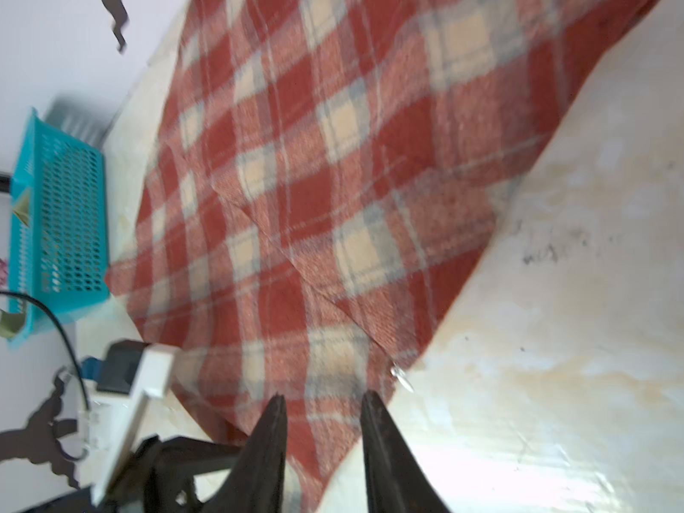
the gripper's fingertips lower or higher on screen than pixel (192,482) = Higher.
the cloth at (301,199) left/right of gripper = Left.
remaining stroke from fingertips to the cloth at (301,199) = 166 millimetres.
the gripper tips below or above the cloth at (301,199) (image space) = Below.
